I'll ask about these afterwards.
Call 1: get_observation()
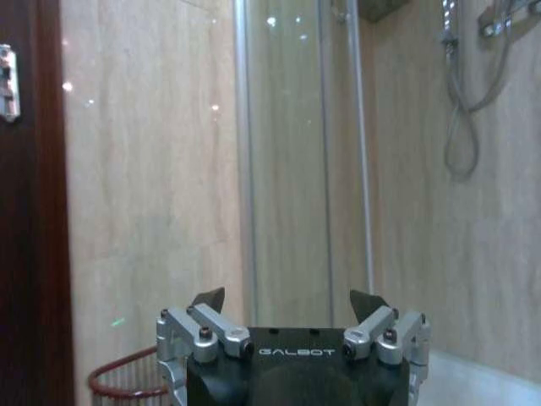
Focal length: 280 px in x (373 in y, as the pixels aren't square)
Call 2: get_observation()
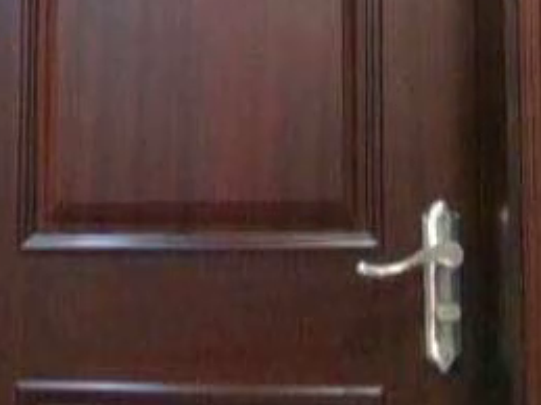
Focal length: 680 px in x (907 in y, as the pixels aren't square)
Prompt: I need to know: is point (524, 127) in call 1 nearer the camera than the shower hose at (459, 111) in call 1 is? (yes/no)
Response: Yes.

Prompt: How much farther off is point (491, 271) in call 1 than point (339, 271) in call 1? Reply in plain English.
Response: Depth difference is 0.405 m.

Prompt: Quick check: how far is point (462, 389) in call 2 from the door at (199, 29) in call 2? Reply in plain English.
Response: roughly 0.448 m

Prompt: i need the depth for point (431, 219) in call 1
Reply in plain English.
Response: Maybe 1.253 m.

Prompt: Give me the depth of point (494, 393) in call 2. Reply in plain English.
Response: I'd estimate 0.768 m.

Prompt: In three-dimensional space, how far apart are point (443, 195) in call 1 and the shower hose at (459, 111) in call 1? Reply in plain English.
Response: Around 0.277 m, point to point.

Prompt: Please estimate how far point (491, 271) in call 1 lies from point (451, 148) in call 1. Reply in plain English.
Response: Best guess: 0.408 m.

